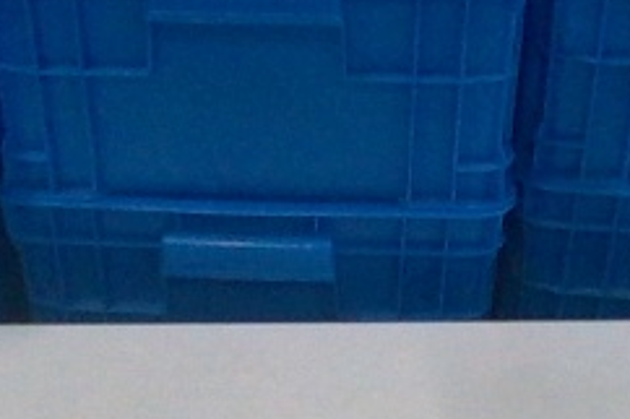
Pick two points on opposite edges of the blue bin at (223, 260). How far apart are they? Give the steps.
True span ≈ 29.3 cm
Edges: (21, 257), (492, 265)
Apparent span = sqrt((492 - 21)^2 + (265 - 257)^2) = 471 px
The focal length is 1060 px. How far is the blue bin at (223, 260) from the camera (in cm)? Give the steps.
Depth = focal length * true span / apparent span = 1060 * 29.3 / 471 = 65.9 cm
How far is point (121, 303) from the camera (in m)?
0.670
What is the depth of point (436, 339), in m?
0.596
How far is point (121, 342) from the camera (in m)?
0.591
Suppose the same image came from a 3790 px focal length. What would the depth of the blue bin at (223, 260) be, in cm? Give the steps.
Depth = focal length * true span / apparent span = 3790 * 29.3 / 471 = 235.8 cm
